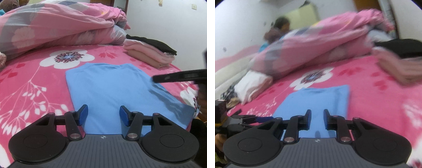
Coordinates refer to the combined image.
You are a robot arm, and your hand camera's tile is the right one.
Out of the blue shirt located at [318, 99] and the spot at pixel [295, 34], the one further from the camera is the spot at pixel [295, 34].
The estimated depth of the spot at pixel [267, 35] from the camera is 86 cm.
The spot at pixel [346, 72] has a depth from the camera of 46 cm.
The depth of the spot at pixel [246, 70] is 116 cm.
Measured in 3D, the distance from the spot at pixel [360, 93] to the blue shirt located at [318, 99] is 13 cm.
Measured from the camera, the spot at pixel [382, 46] is 30 cm away.
From the viewpoint of this photo, the spot at pixel [360, 93] is 28 cm away.
